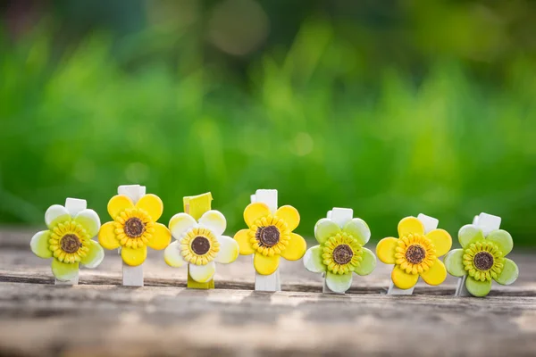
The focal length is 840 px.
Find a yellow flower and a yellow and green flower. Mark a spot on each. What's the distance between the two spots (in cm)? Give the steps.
Yellow flower: pixel (415, 253), depth ≈ 29.3 cm
Yellow and green flower: pixel (69, 241), depth ≈ 29.0 cm
Difference in the image plane ≈ 12.1 cm
Depth difference = 29.3 − 29.0 = 0.3 cm
Straight-line distance = √(difference in the image plane² + depth difference²) = √(12.1² + 0.3²) = 12.1 cm
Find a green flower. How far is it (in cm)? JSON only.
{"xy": [482, 259], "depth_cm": 29.5}
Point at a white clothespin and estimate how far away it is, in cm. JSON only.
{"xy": [275, 276], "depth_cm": 29.5}
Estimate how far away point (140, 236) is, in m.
0.292
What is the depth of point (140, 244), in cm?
29.1
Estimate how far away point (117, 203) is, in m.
0.292
